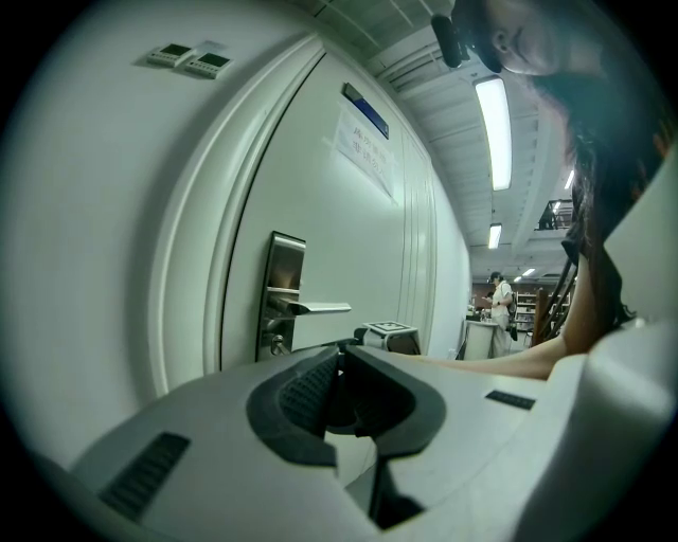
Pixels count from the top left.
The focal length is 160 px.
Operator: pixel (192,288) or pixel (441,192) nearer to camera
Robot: Pixel (192,288).
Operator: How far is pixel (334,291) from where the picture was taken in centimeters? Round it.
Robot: 37 centimeters.
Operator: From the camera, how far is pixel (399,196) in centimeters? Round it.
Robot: 61 centimeters.
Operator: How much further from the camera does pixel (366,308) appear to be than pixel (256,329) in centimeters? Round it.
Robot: 20 centimeters.
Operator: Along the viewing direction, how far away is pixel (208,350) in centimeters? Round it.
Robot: 19 centimeters.
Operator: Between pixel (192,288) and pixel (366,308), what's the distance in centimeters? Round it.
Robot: 40 centimeters.
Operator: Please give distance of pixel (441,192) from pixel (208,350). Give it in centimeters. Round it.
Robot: 181 centimeters.
